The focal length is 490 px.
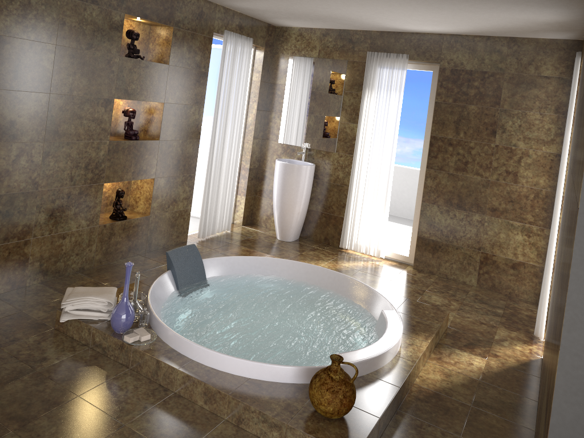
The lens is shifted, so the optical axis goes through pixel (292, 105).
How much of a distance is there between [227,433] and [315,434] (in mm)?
432

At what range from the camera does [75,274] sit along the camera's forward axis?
3942 mm

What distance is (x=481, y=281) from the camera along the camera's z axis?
487cm

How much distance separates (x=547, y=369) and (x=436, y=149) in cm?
320

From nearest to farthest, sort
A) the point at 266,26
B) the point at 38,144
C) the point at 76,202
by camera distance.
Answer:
the point at 38,144 → the point at 76,202 → the point at 266,26

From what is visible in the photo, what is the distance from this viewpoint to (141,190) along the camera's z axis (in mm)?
4700

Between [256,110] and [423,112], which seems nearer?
[256,110]

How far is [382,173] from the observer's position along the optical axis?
212 inches

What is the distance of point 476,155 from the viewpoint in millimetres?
4953

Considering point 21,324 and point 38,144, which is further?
point 38,144

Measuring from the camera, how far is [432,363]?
3257 millimetres

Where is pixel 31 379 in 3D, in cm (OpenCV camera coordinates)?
(-135, 142, 255)

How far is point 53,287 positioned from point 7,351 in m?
0.90

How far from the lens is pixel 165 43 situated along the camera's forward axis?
15.3ft

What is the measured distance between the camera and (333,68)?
18.9 feet

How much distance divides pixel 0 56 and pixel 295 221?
135 inches

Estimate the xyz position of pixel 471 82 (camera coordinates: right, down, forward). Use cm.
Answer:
(183, -24, 501)

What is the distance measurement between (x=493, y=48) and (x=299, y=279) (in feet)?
9.61

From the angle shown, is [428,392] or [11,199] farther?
[11,199]

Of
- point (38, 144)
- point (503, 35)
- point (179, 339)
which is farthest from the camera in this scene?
point (503, 35)

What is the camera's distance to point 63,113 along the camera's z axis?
3.71 metres

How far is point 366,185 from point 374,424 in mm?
3232

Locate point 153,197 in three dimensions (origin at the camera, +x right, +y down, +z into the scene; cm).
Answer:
(-131, 87, 464)
